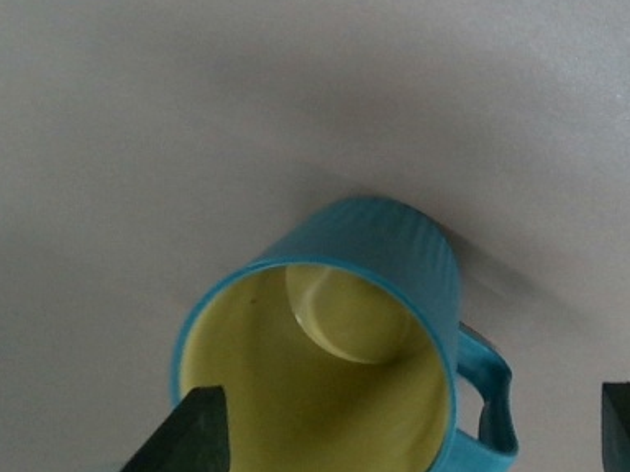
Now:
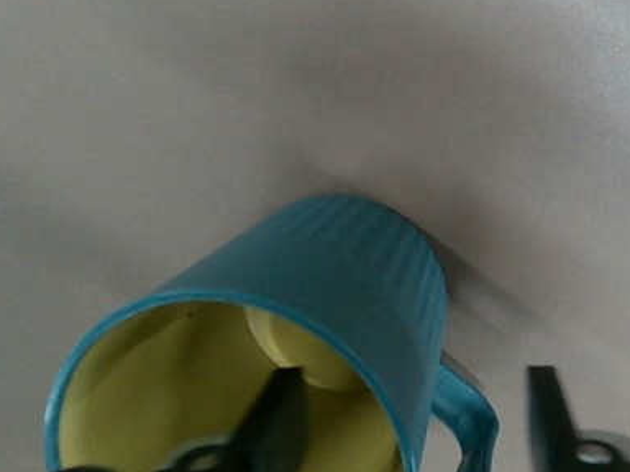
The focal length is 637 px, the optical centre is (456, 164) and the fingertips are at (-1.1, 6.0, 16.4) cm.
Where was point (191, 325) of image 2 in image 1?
[254, 310]
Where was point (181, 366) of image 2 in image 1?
[251, 343]
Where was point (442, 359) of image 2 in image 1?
[460, 327]
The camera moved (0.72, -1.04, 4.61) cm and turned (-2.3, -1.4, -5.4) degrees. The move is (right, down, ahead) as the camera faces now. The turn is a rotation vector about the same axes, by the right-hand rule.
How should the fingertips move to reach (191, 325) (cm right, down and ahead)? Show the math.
In image 1: (254, 310)
Lens distortion: small
Without the rotation = (254, 310) rotated by (2.3, 1.4, 5.4) degrees = (261, 264)
Disparity in x = 261 − 191 = 70 px
Pixels from centre = 261 − 456 = -195 px
Depth = (focal length × move right − pixels from centre × move ahead) / disparity = (637 × 0.72 − (-195) × 4.61) / 70 = (458.64 − (-898.95)) / 70 = 1357.59 / 70 = 19.4 cm
Right of the camera = (x − centre x) × depth / focal length = (191 − 456) × 19.4 / 637 = -8.1 cm
Down from the camera = (y − centre y) × depth / focal length = (325 − 164) × 19.4 / 637 = 4.9 cm
Offset = (right, down, depth) − fingertips = (-8.1, 4.9, 19.4) − (-1.1, 6.0, 16.4) = (-7.0, -1.1, 3.0) cm
Is that point where the fingertips would close? no
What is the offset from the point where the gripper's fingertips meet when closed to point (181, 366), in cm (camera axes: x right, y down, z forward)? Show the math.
In image 1: (251, 343)
Lens distortion: small
Without the rotation = (251, 343) rotated by (2.3, 1.4, 5.4) degrees = (256, 296)
Disparity in x = 256 − 181 = 75 px
Pixels from centre = 256 − 456 = -200 px
Depth = (focal length × move right − pixels from centre × move ahead) / disparity = (637 × 0.72 − (-200) × 4.61) / 75 = (458.64 − (-922)) / 75 = 1380.64 / 75 = 18.4 cm
Right of the camera = (x − centre x) × depth / focal length = (181 − 456) × 18.4 / 637 = -7.9 cm
Down from the camera = (y − centre y) × depth / focal length = (366 − 164) × 18.4 / 637 = 5.8 cm
Offset = (right, down, depth) − fingertips = (-7.9, 5.8, 18.4) − (-1.1, 6.0, 16.4) = (-6.8, -0.2, 2.0) cm
Is that point where the fingertips would close? no
